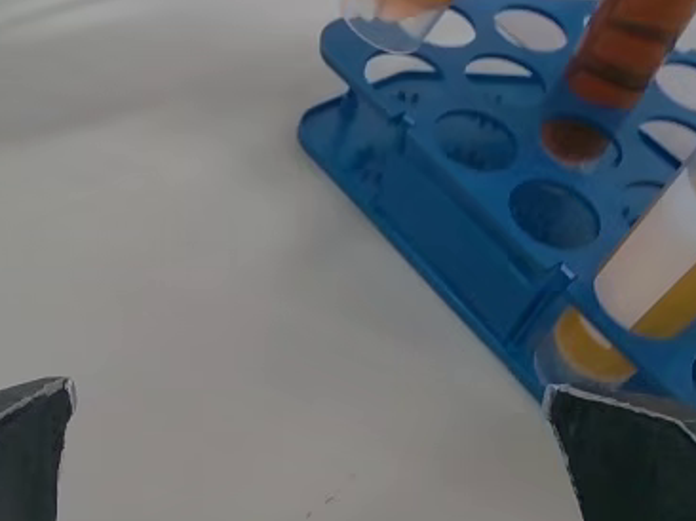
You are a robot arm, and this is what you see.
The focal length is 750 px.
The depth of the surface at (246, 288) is 25.7 cm.
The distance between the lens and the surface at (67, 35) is 31.3 cm.
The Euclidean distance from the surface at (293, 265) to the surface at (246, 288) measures 2.1 cm.
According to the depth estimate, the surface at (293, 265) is 26.9 cm from the camera.
